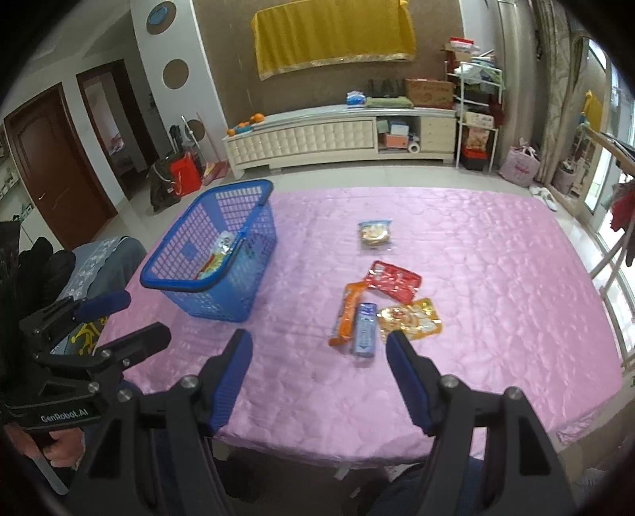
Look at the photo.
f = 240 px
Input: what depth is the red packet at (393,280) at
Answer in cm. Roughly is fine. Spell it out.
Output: Thirty-eight centimetres.
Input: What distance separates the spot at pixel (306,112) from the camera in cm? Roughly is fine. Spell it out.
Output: One hundred forty-five centimetres.
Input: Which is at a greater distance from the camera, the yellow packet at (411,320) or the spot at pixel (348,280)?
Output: The spot at pixel (348,280).
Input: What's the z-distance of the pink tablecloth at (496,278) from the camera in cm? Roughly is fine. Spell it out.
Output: Thirty-four centimetres.
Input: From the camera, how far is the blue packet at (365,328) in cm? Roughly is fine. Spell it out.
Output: Thirty-two centimetres.
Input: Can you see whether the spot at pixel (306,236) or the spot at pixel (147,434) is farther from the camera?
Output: The spot at pixel (306,236).
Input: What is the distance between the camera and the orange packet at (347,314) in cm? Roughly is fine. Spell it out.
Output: Thirty-four centimetres.
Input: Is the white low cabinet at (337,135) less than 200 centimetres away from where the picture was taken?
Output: Yep.
